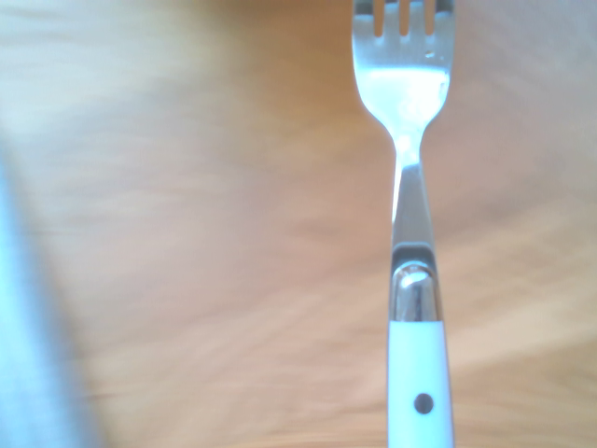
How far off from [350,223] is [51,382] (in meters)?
0.146

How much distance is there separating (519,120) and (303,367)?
0.145 metres

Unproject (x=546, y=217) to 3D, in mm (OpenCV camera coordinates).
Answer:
(108, -1, 251)

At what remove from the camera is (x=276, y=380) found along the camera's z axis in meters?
0.248

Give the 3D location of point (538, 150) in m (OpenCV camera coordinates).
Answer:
(0.106, -0.030, 0.252)

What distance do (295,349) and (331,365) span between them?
1.7 centimetres

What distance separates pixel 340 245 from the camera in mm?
253

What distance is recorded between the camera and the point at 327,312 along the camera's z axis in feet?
0.823

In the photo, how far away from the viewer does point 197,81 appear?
25.7 cm

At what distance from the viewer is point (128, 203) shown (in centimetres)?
25.4

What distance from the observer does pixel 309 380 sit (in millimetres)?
248

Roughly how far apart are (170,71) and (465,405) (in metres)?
0.197

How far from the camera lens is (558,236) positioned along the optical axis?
250 mm

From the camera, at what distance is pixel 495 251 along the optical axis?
9.88 inches
